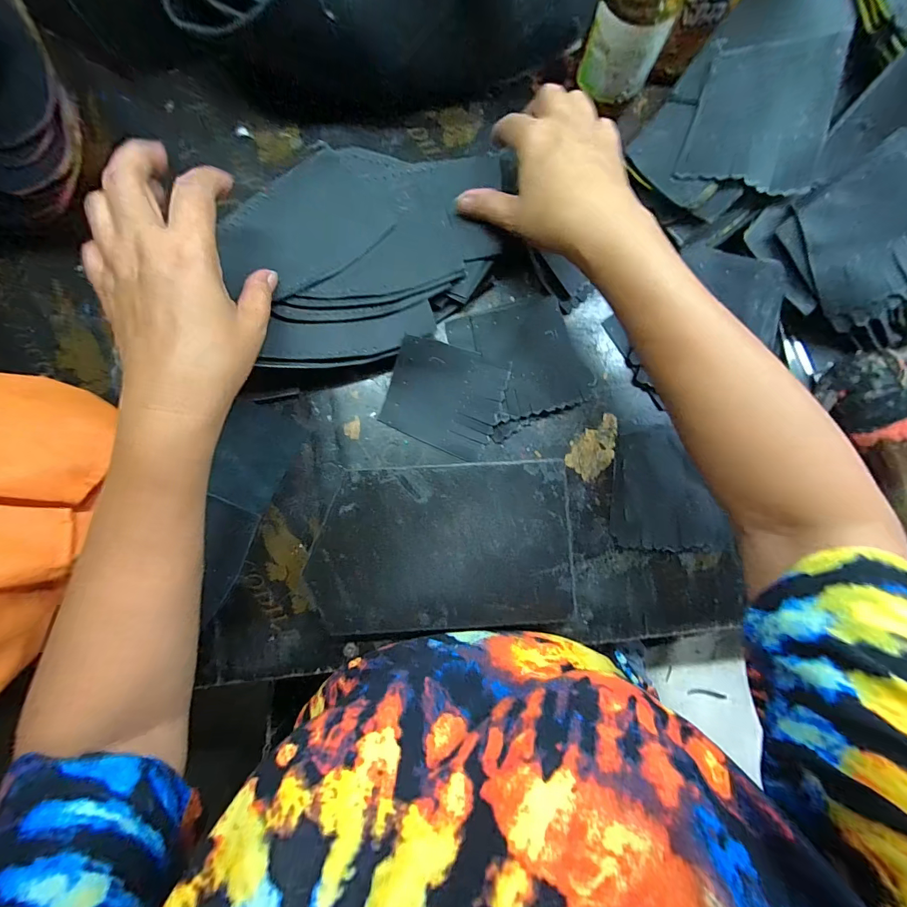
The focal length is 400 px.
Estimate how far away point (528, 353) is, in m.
0.34
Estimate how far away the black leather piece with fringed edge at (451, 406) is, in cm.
33.9
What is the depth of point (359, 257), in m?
0.29
